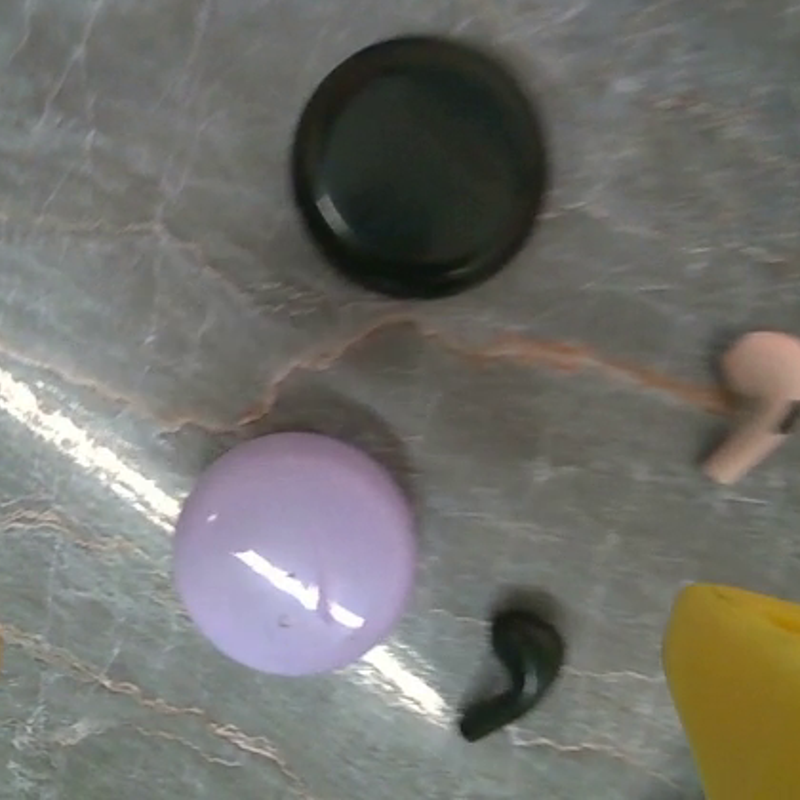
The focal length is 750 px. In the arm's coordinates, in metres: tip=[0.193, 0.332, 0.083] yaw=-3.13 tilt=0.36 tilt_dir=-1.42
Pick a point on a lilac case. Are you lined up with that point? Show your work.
Lilac case: at (294, 553)
Where the gripper would land: (344, 490)
Error right in the picture ~ -0.009 m
Error up in the picture ~ -0.011 m
Picture right, in the arm's axes = (cos(yaw), sin(yaw)) = (cos(-3.13), sin(-3.13)) = (-1.000, -0.012)
Picture up, in the arm's axes = (-sin(yaw), cos(yaw)) = (0.012, -1.000)
Move = error right * picture right + error up * picture up = -0.009 * (-1.000, -0.012) + (-0.011) * (0.012, -1.000) = (0.009, 0.011) m
New position = tip + move = (0.193, 0.332) + (0.009, 0.011) = (0.202, 0.343) m
Length of the move = sqrt(0.009**2 + 0.011**2) = 0.014 m
Lined up (within 0.02 m)? 0.014 < 0.02, so yes
